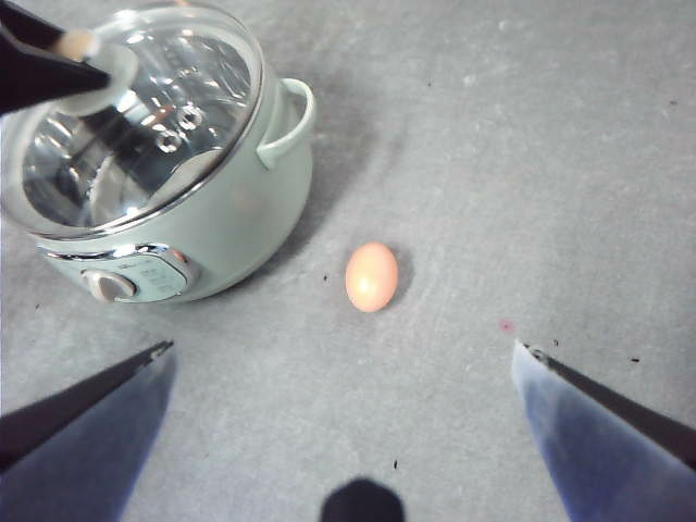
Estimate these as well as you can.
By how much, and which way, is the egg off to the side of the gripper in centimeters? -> 1.2 centimeters to the right
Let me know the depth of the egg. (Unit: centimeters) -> approximately 38.4 centimeters
